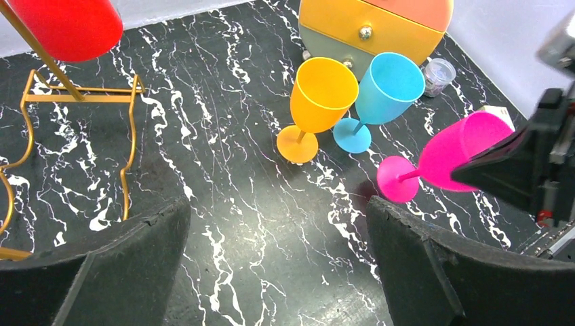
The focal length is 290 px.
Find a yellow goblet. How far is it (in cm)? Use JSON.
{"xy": [326, 87], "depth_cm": 42.5}
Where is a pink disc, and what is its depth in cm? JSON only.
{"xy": [400, 191], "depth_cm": 45.2}
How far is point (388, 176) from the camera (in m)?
0.452
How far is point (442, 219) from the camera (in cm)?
51.1
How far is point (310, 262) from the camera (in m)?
0.443
